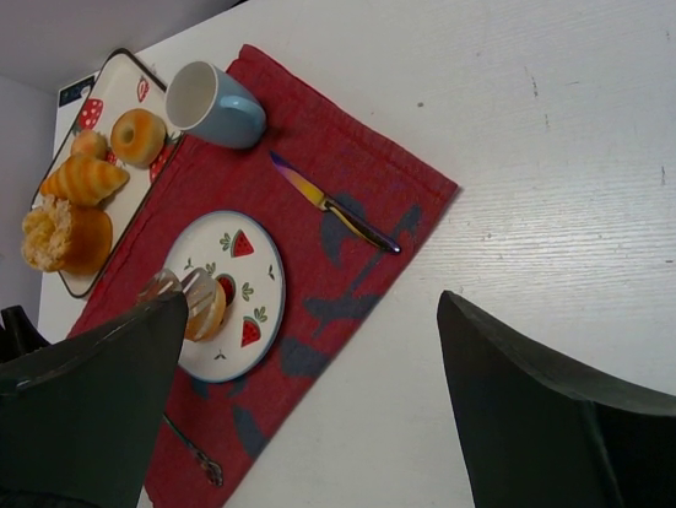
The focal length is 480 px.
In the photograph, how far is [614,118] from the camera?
1.330 ft

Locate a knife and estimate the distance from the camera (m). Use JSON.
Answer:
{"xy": [331, 205], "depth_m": 0.526}

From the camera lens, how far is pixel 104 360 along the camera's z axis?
3.69 inches

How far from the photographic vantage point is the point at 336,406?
502 millimetres

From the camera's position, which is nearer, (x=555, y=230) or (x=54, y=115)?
(x=555, y=230)

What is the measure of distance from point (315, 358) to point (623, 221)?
12.41 inches

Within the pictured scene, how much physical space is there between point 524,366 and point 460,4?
49.6 cm

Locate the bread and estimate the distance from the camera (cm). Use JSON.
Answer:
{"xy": [216, 313], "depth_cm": 56.1}

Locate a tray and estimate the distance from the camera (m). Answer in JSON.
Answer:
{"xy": [124, 65], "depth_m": 0.776}

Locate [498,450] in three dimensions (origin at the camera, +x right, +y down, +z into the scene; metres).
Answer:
(0.034, 0.042, 0.103)

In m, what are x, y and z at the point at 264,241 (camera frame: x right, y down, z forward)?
(-0.086, -0.015, 0.563)

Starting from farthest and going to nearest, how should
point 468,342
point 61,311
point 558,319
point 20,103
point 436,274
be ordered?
1. point 20,103
2. point 61,311
3. point 436,274
4. point 558,319
5. point 468,342

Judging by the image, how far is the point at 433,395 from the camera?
1.482 feet

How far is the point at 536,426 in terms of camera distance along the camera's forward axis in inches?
3.35

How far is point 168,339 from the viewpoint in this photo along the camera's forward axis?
0.132 m

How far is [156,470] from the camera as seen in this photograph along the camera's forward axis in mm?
613

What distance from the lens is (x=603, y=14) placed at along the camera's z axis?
1.379 feet

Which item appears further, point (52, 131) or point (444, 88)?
point (52, 131)

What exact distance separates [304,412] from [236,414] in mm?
93

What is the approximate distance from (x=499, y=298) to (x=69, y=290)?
2.167 ft
